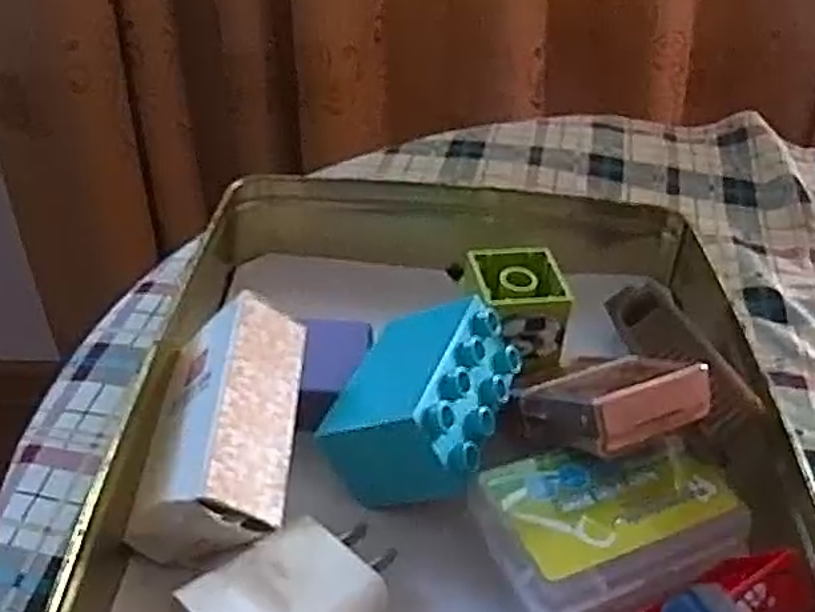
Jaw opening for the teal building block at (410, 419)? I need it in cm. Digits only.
4.7
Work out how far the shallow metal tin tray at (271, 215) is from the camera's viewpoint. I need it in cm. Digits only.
34.3
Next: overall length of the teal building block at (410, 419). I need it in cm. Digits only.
7.2
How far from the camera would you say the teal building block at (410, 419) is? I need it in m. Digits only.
0.223
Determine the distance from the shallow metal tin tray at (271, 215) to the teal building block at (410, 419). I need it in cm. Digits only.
15.0
